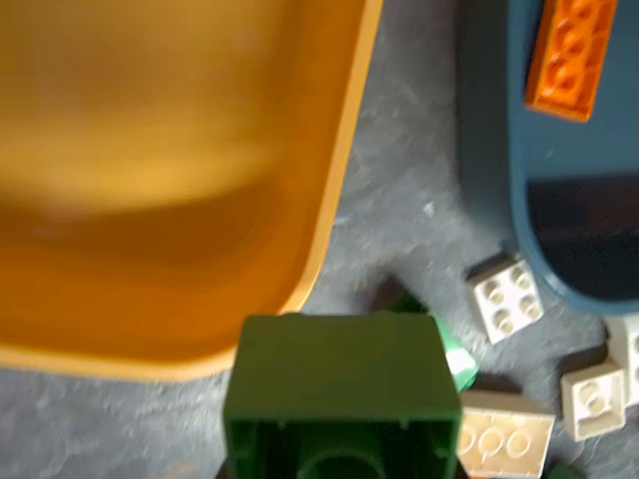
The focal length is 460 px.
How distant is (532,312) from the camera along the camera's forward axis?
238 mm

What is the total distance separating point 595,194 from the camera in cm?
24.1

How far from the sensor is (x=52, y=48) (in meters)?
0.18

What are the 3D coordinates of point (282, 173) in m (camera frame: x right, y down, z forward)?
(-0.016, -0.028, 0.203)

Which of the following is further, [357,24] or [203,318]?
[203,318]

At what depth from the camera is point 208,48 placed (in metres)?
0.19

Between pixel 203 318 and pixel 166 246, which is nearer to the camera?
pixel 203 318

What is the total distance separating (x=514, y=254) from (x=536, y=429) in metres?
0.08

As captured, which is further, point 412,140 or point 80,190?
point 412,140

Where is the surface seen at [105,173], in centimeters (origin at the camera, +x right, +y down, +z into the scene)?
(-9.0, -2.7, 19.7)

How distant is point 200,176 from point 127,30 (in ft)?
0.21

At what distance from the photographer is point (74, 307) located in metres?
0.17

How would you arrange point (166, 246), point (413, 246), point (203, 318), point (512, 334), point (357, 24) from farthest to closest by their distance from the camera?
point (512, 334) > point (413, 246) > point (166, 246) > point (203, 318) > point (357, 24)

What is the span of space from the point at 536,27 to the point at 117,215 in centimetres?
21.3

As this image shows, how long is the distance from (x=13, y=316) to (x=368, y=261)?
0.471ft

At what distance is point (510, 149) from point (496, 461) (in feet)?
0.52

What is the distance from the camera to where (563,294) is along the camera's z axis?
174 mm

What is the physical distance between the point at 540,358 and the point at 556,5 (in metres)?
0.17

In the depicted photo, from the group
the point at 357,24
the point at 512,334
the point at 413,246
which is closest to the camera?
the point at 357,24

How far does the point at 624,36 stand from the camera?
0.23 m

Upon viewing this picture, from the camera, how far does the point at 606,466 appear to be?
283 millimetres

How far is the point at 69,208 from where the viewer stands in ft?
0.65

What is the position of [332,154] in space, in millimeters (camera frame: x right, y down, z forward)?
(5, -27, 150)
